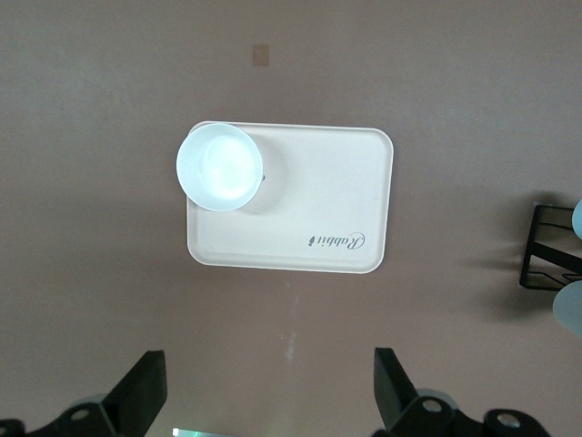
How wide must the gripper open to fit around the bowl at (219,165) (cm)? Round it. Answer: 12 cm
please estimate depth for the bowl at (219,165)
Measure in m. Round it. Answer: 0.52 m
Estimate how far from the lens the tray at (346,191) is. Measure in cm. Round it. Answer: 54 cm
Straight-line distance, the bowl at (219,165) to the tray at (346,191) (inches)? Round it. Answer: 8 in
